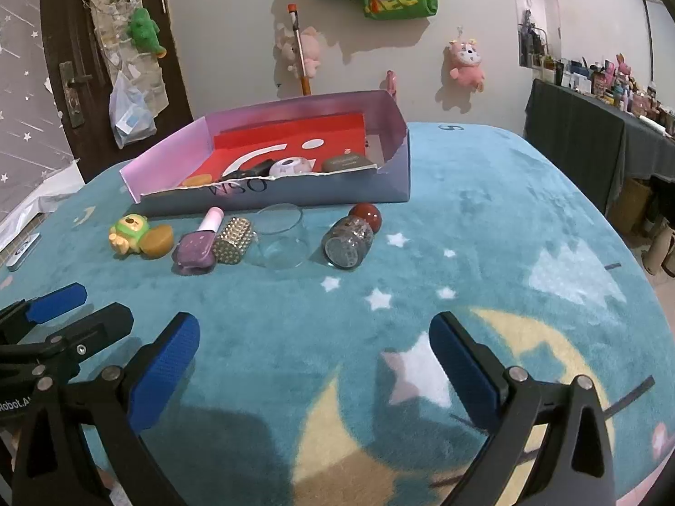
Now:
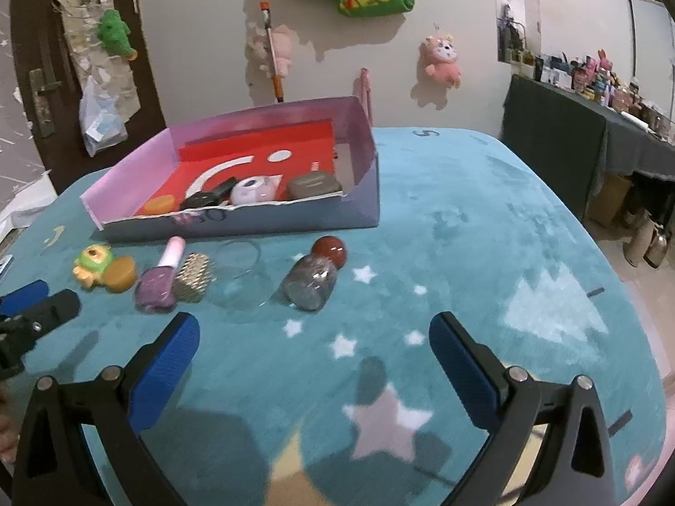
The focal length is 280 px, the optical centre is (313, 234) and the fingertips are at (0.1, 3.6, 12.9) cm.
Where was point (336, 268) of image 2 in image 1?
[372, 231]
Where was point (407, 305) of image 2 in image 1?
[438, 265]
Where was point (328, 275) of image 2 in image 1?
[365, 235]
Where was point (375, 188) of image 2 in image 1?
[407, 163]
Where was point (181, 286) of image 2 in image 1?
[222, 246]
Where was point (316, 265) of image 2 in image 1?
[354, 224]
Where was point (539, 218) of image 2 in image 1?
[558, 201]
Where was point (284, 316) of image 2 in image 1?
[322, 273]
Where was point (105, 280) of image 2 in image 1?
[140, 247]
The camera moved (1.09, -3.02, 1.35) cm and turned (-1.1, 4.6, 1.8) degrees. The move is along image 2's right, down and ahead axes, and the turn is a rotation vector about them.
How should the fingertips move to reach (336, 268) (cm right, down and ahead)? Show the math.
Match in image 1: (372, 231)
Lens distortion: small
Without the rotation = (372, 231) rotated by (1.1, -4.6, -1.8) degrees = (349, 224)
Shift in y = 224 − 268 = -44 px
Pixels from centre = 224 − 234 = -10 px
Depth = (focal length × move down − pixels from centre × move ahead) ÷ shift = (280 × (-3.02) − (-10) × 1.35) ÷ (-44) = (-845.6 − (-13.5)) ÷ (-44) = -832.1 ÷ (-44) = 18.9 cm
Right of the camera = (x − centre x) × depth ÷ focal length = (336 − 313) × 18.9 ÷ 280 = 1.6 cm
Down from the camera = (y − centre y) × depth ÷ focal length = (268 − 234) × 18.9 ÷ 280 = 2.3 cm
From the fingertips = (right, down, depth) − fingertips = (1.6, 2.3, 18.9) − (0.1, 3.6, 12.9) = (1.5, -1.3, 6.0) cm
Between the fingers? no
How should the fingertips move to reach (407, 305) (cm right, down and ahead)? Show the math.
Match in image 1: (438, 265)
Lens distortion: small
Without the rotation = (438, 265) rotated by (1.1, -4.6, -1.8) degrees = (413, 255)
Shift in y = 255 − 305 = -50 px
Pixels from centre = 255 − 234 = 21 px
Depth = (focal length × move down − pixels from centre × move ahead) ÷ shift = (280 × (-3.02) − 21 × 1.35) ÷ (-50) = (-845.6 − 28.35) ÷ (-50) = -873.95 ÷ (-50) = 17.5 cm
Right of the camera ≈ 6.3 cm
Down from the camera ≈ 4.7 cm
From the fingertips = (right, down, depth) − fingertips = (6.3, 4.7, 17.5) − (0.1, 3.6, 12.9) = (6.2, 1.1, 4.6) cm
Between the fingers? no
